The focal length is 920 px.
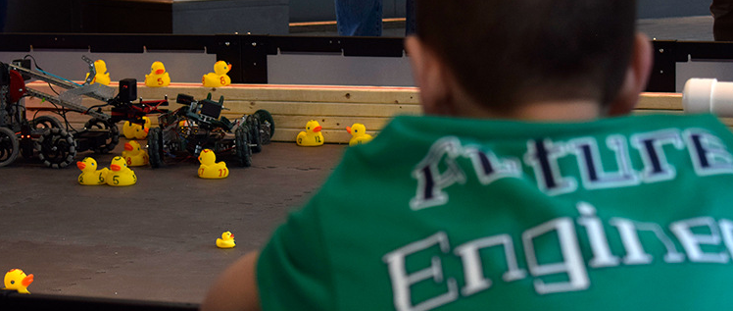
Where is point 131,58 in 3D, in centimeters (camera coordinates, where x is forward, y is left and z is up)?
(487, 125, 52)

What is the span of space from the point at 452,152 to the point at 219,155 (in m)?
3.70

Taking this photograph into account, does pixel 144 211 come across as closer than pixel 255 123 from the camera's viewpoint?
Yes

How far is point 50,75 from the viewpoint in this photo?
167 inches

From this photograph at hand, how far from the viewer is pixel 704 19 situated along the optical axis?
33.0 ft

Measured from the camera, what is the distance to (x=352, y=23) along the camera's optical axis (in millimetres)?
4835

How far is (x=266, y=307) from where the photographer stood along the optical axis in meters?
0.61

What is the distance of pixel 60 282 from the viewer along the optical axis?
2.37 metres

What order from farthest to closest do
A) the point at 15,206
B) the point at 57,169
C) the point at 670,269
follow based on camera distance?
the point at 57,169 > the point at 15,206 > the point at 670,269

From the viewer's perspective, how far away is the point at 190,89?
468 cm

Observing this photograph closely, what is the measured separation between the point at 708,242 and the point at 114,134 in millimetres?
4180

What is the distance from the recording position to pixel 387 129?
0.60 metres

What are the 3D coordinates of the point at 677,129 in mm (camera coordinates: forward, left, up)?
(591, -200, 17)

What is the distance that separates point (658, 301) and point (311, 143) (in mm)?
4103

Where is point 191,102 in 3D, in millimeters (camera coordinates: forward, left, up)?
(4156, 793, 240)

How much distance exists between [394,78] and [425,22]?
403 centimetres

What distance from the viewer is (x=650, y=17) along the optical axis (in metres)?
10.7

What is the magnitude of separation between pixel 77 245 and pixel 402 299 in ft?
7.80

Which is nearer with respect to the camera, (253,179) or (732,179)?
(732,179)

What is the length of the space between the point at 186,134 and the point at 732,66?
8.21ft

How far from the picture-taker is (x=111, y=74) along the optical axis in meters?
4.88

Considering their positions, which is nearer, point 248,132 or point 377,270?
point 377,270

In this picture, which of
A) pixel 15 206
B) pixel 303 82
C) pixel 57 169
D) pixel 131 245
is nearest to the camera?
pixel 131 245
